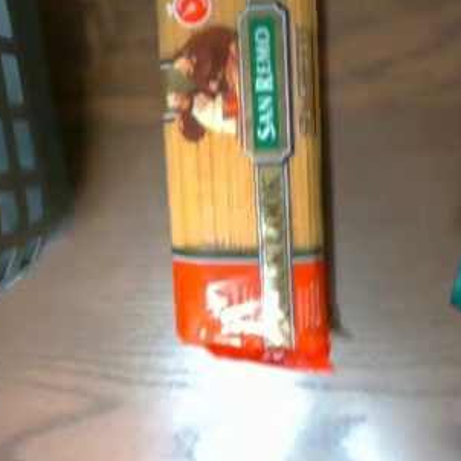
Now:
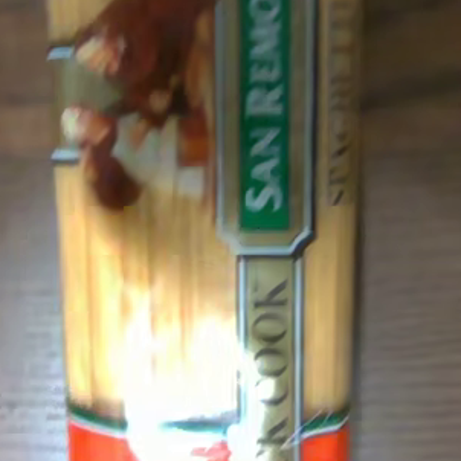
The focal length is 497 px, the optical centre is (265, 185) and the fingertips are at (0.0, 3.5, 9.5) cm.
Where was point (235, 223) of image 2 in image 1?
[252, 147]
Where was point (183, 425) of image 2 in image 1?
[229, 254]
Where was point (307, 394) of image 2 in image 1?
[294, 237]
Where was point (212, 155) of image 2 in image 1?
[239, 111]
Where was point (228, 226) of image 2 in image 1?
[248, 148]
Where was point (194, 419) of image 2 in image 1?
[235, 251]
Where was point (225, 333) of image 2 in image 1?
[249, 205]
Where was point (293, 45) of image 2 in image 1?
[277, 54]
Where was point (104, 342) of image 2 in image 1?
[189, 213]
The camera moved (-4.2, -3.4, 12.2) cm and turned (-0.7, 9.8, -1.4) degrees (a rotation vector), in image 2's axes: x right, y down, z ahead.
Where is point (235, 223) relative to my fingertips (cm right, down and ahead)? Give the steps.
Same point in image 1: (252, 147)
Lens distortion: small
With the camera's turn undone = (252, 147) rotated by (0.7, -9.8, 1.4) degrees = (167, 139)
Parallax in y = 139 - 223 = -84 px
Pixels from centre = 139 - 185 = -46 px
Depth = (focal length * move down - pixels from centre * move ahead) / parallax = (497 * (-3.4) - (-46) * 12.2) / (-84) = (-1689.8 - (-561.2)) / (-84) = -1128.6 / (-84) = 13.4 cm
Right of the camera = (x - centre x) * depth / focal length = (235 - 265) * 13.4 / 497 = -0.8 cm
Down from the camera = (y - centre y) * depth / focal length = (223 - 185) * 13.4 / 497 = 1.0 cm
From the fingertips = (right, down, depth) - fingertips = (-0.8, 1.0, 13.4) - (0.0, 3.5, 9.5) = (-0.8, -2.5, 3.9) cm
Would closing now pinch that exact spot? no
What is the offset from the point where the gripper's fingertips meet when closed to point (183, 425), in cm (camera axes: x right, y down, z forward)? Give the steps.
Same point in image 1: (229, 254)
Lens distortion: small
With the camera's turn undone = (229, 254) rotated by (0.7, -9.8, 1.4) degrees = (140, 248)
Parallax in y = 248 - 425 = -177 px
Pixels from centre = 248 - 185 = 63 px
Depth = (focal length * move down - pixels from centre * move ahead) / parallax = (497 * (-3.4) - 63 * 12.2) / (-177) = (-1689.8 - 768.6) / (-177) = -2458.4 / (-177) = 13.9 cm
Right of the camera = (x - centre x) * depth / focal length = (183 - 265) * 13.9 / 497 = -2.3 cm
Down from the camera = (y - centre y) * depth / focal length = (425 - 185) * 13.9 / 497 = 6.7 cm
From the fingertips = (right, down, depth) - fingertips = (-2.3, 6.7, 13.9) - (0.0, 3.5, 9.5) = (-2.3, 3.2, 4.4) cm
Would closing now pinch that exact spot? no
